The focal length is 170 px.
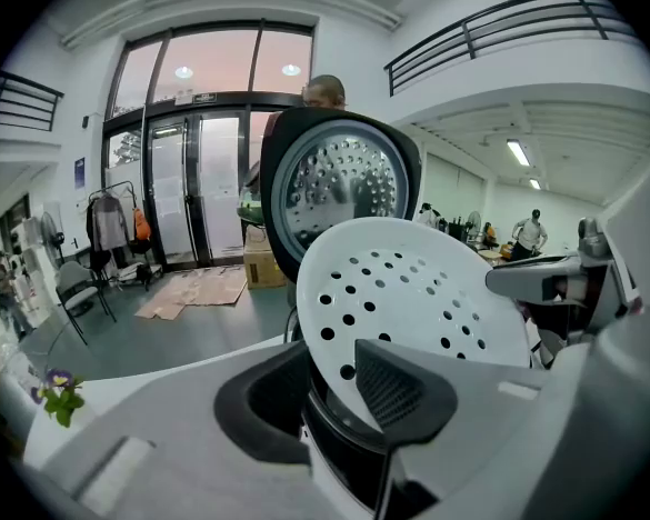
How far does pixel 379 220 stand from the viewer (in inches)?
6.42

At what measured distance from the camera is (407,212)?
25.5cm

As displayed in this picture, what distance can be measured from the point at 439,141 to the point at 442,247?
170.17 inches

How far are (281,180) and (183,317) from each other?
77.07 inches

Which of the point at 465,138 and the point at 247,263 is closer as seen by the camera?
the point at 247,263

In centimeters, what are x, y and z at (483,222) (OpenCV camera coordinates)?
(497.2, -118.7, 398.5)

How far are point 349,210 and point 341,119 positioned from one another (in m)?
0.119

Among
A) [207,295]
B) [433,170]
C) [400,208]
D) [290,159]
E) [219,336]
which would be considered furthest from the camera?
[433,170]

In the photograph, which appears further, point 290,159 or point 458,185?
point 458,185

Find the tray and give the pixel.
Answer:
(411, 301)

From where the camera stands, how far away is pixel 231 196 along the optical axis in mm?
2263

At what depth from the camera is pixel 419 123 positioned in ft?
7.737

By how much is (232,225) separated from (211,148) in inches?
47.57

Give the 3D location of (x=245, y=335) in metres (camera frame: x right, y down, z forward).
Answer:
(-0.695, 0.649, 1.306)

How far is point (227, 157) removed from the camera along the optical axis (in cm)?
204.0

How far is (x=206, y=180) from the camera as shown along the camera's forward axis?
6.719 ft

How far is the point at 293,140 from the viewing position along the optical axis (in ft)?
0.525

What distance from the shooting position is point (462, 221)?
391.8cm
